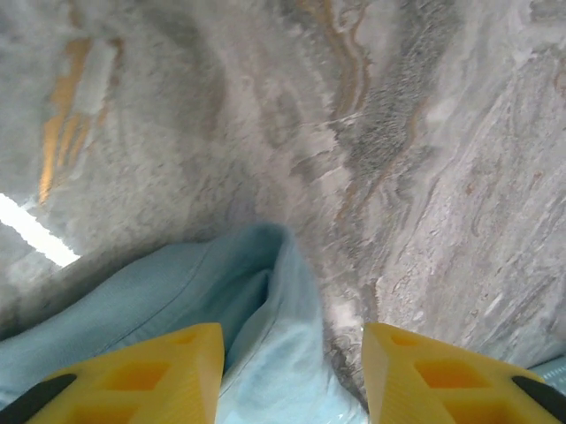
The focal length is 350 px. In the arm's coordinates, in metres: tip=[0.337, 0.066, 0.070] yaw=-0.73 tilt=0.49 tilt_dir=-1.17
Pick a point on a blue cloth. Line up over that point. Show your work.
Blue cloth: at (246, 280)
Going straight down, the gripper lands at: (226, 221)
Error right in the image ~ 0.002 m
Error up in the image ~ -0.021 m
Image right, in the arm's axes = (cos(yaw), sin(yaw)) = (cos(-0.73), sin(-0.73)) = (0.745, -0.667)
Image up, in the arm's axes = (-sin(yaw), cos(yaw)) = (0.667, 0.745)
Move = error right * image right + error up * image up = 0.002 * (0.745, -0.667) + (-0.021) * (0.667, 0.745) = (-0.013, -0.017) m
New position = tip + move = (0.337, 0.066) + (-0.013, -0.017) = (0.324, 0.049) m
Distance to move = sqrt((-0.013)**2 + (-0.017)**2) = 0.021 m
Already lined up (within 0.02 m)? 0.021 >= 0.02, so no
